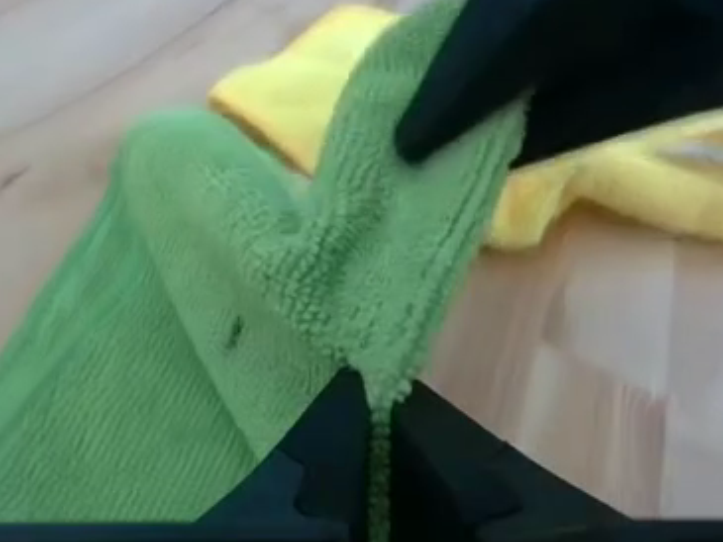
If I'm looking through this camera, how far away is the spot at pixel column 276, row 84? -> The depth is 263mm.
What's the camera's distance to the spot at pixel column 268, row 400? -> I'd say 134mm.
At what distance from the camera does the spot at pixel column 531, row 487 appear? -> Depth: 65mm.
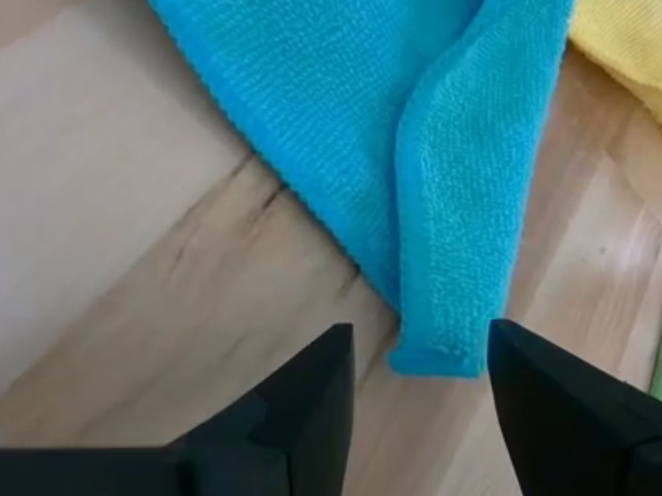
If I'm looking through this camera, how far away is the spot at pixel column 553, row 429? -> The depth is 73mm.
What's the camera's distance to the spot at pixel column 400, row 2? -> I'd say 136mm.
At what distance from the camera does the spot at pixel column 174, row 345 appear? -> Depth: 103mm.
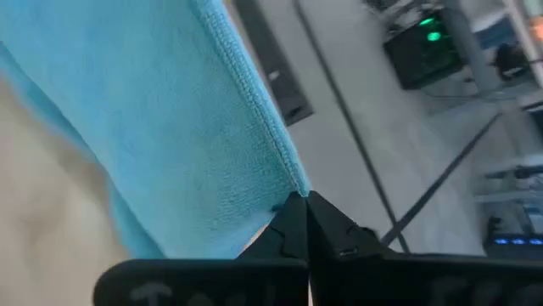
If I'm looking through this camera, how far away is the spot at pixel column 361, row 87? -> The depth is 2022mm.
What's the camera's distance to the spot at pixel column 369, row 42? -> I'd say 2271mm.
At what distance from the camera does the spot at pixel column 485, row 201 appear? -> Depth: 2658mm.
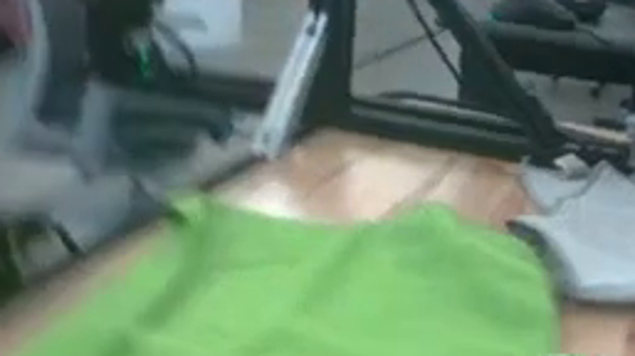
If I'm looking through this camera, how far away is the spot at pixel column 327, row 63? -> The depth is 780mm.
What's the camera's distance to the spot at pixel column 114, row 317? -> I'd say 438mm.
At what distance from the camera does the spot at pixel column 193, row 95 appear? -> Depth: 874mm.
